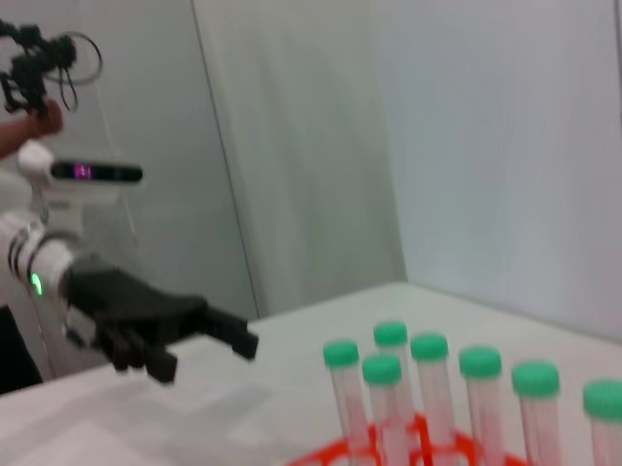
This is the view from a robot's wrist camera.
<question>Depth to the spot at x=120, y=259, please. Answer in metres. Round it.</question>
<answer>Roughly 2.15 metres.</answer>
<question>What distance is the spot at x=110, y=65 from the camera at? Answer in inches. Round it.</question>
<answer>Around 82 inches.</answer>
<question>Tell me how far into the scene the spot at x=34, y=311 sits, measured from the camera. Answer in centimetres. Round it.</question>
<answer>Depth: 204 centimetres.</answer>
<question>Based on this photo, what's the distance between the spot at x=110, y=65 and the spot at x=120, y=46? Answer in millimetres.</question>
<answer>Straight line: 80 millimetres.</answer>
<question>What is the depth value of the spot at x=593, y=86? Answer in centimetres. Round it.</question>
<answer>It's about 56 centimetres away.</answer>
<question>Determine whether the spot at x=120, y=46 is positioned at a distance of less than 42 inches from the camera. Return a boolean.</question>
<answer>False</answer>
